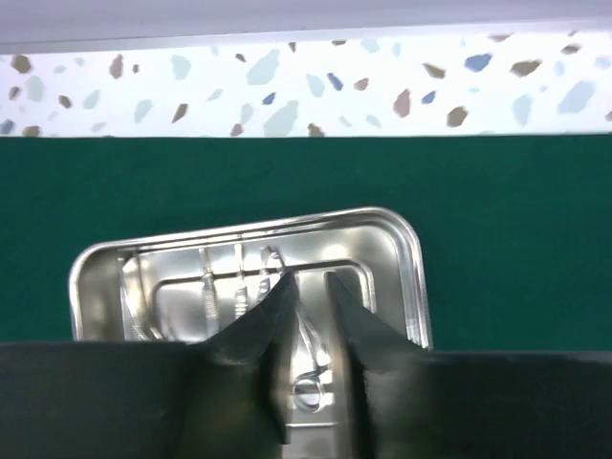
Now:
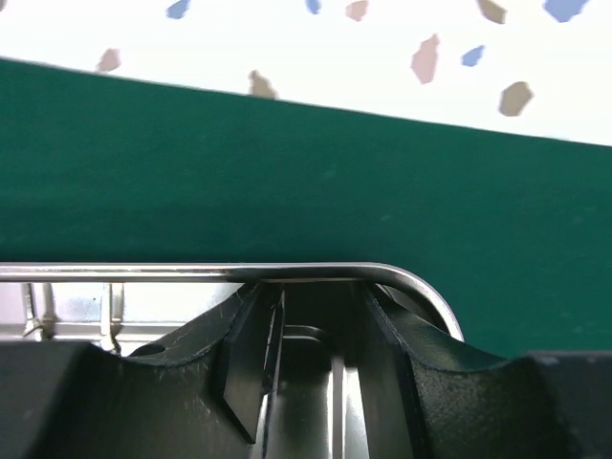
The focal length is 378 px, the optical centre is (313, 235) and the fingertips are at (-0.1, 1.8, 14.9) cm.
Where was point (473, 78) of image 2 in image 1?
[431, 109]
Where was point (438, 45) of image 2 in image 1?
[410, 94]
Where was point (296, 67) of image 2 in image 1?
[333, 118]
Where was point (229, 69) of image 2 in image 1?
[297, 125]
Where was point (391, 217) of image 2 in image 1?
[394, 191]
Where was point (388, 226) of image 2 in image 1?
[393, 196]
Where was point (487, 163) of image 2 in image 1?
[443, 154]
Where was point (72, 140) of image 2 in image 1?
[221, 172]
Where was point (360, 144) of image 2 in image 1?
[372, 153]
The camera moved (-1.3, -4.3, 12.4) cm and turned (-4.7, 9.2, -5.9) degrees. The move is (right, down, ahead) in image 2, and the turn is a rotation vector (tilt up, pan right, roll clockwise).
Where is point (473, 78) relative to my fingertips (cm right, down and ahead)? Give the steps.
Same point in image 1: (431, 109)
Lens distortion: small
Without the rotation = (431, 109) rotated by (4.7, -9.2, 5.9) degrees = (383, 89)
Disparity in x = 383 − 473 = -90 px
Pixels from centre = 383 − 313 = 70 px
Depth = (focal length × move right − pixels from centre × move ahead) / disparity = (378 × (-1.3) − 70 × 12.4) / (-90) = (-491.4 − 868) / (-90) = -1359.4 / (-90) = 15.1 cm
Right of the camera = (x − centre x) × depth / focal length = (473 − 313) × 15.1 / 378 = 6.4 cm
Down from the camera = (y − centre y) × depth / focal length = (78 − 235) × 15.1 / 378 = -6.3 cm
Offset = (right, down, depth) − fingertips = (6.4, -6.3, 15.1) − (-0.1, 1.8, 14.9) = (6.5, -8.1, 0.2) cm
Is that point where the fingertips would close? no
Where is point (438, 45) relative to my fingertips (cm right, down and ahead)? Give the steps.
Same point in image 1: (410, 94)
Lens distortion: small
Without the rotation = (410, 94) rotated by (4.7, -9.2, 5.9) degrees = (365, 70)
Disparity in x = 365 − 438 = -73 px
Pixels from centre = 365 − 313 = 52 px
Depth = (focal length × move right − pixels from centre × move ahead) / disparity = (378 × (-1.3) − 52 × 12.4) / (-73) = (-491.4 − 644.8) / (-73) = -1136.2 / (-73) = 15.6 cm
Right of the camera ≈ 5.2 cm
Down from the camera ≈ -8.0 cm
Offset = (right, down, depth) − fingertips = (5.2, -8.0, 15.6) − (-0.1, 1.8, 14.9) = (5.3, -9.8, 0.7) cm
Is that point where the fingertips would close? no
